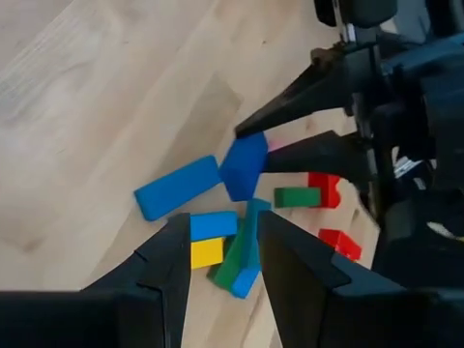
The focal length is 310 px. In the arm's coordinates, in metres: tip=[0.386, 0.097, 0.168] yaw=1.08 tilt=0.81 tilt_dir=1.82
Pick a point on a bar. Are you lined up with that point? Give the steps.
Bar: pixel (244, 165)
Going straight down, the gripper lands at: (72, 230)
Error right in the picture ≈ 0.076 m
Error up in the picture ≈ 0.042 m
Picture right, in the arm's axes = (cos(yaw), sin(yaw)) = (cos(1.08), sin(1.08)) = (0.471, 0.882)
Picture up, in the arm's axes = (-sin(yaw), cos(yaw)) = (-0.882, 0.471)
Move = error right * picture right + error up * picture up = 0.076 * (0.471, 0.882) + 0.042 * (-0.882, 0.471) = (-0.001, 0.087) m
Goal = tip + move = (0.386, 0.097) + (-0.001, 0.087) = (0.385, 0.184) m
Distance to move = sqrt((-0.001)^2 + 0.087^2) = 0.087 m
Lined up (within 0.02 m)? 0.087 >= 0.02, so no
